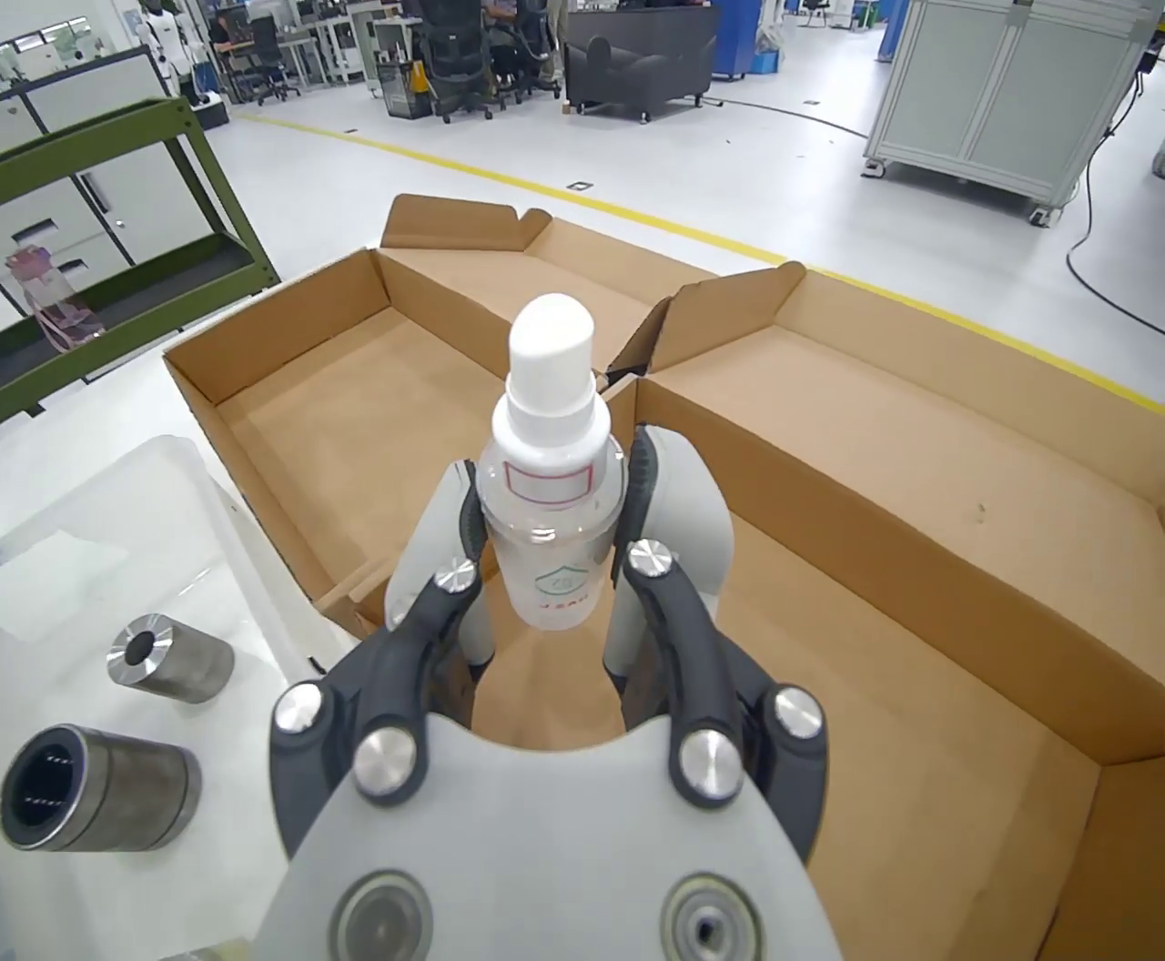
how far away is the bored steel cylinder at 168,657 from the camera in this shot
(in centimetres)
21.3 cm from the camera.
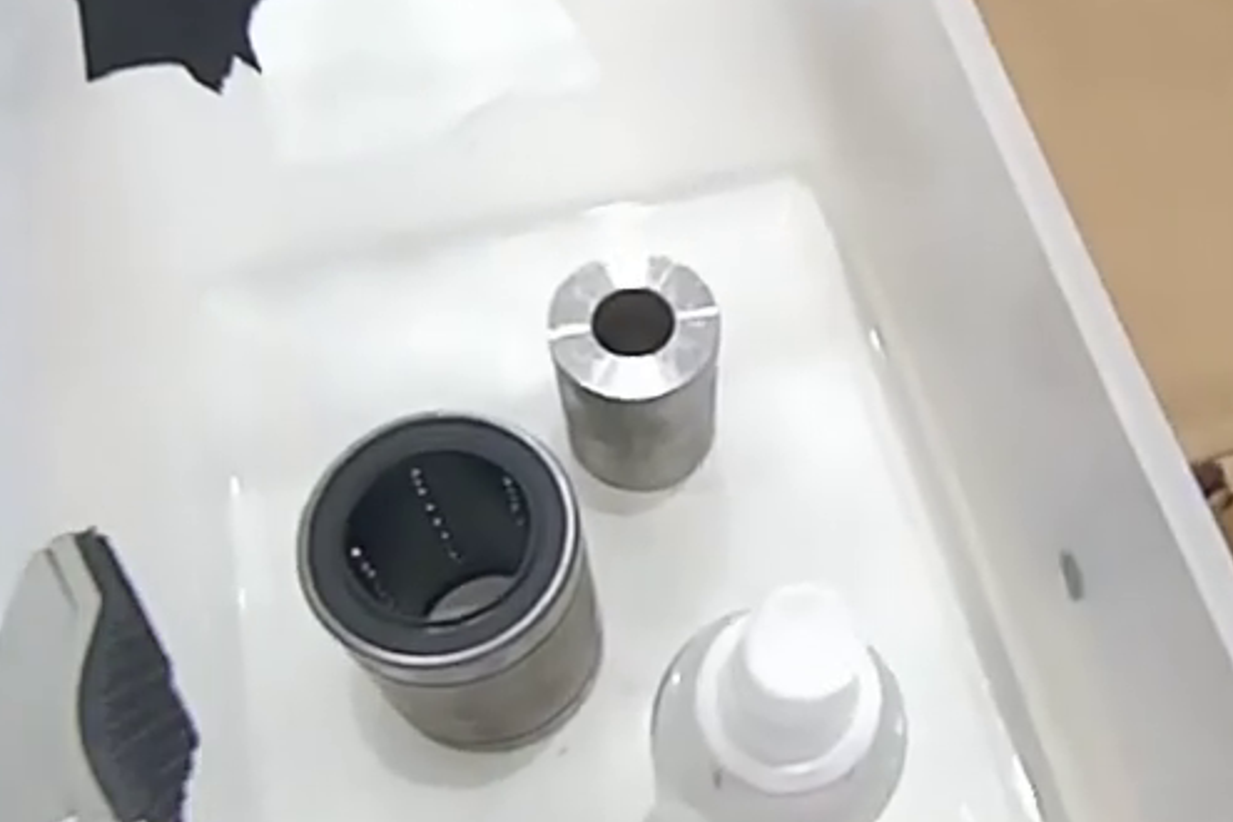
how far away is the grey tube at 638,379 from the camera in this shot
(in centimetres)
25.4 cm from the camera.
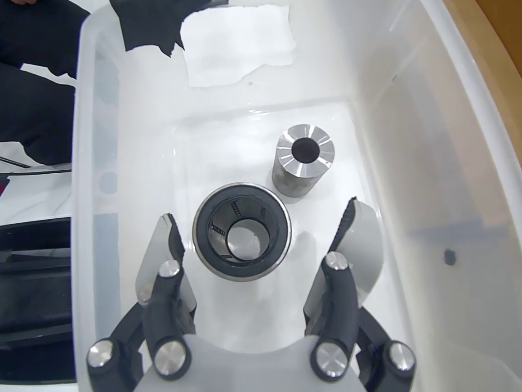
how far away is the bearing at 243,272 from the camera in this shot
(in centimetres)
10.6 cm from the camera.
